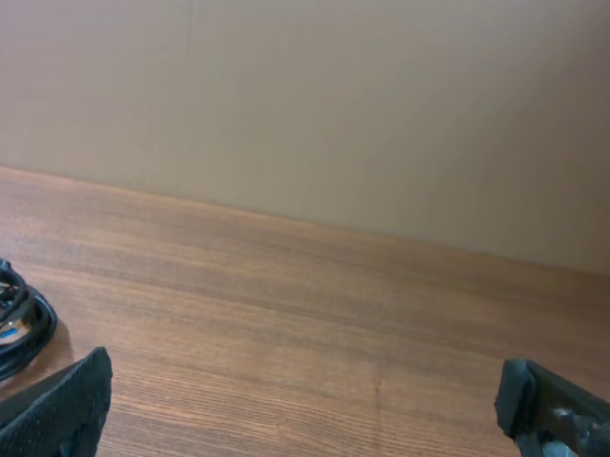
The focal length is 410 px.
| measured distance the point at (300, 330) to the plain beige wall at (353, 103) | 327 mm |
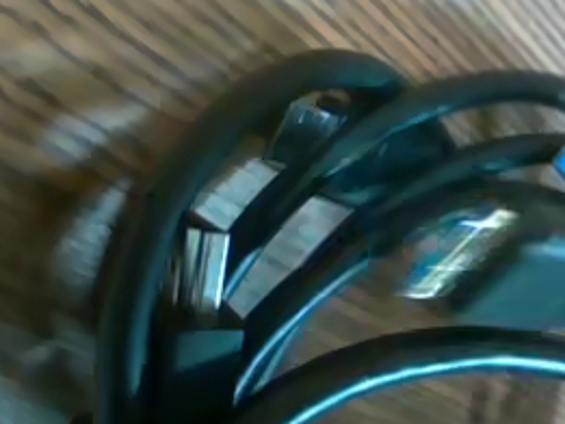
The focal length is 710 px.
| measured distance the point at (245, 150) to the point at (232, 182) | 6 mm |
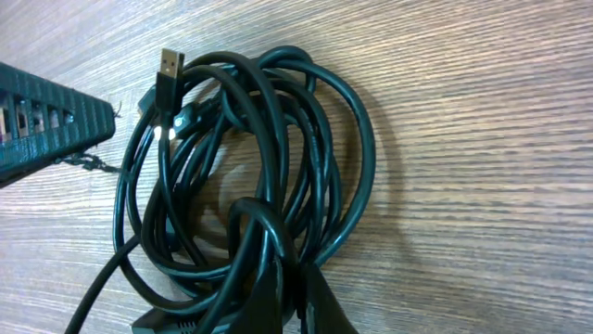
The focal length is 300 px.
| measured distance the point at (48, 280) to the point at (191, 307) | 177 mm |
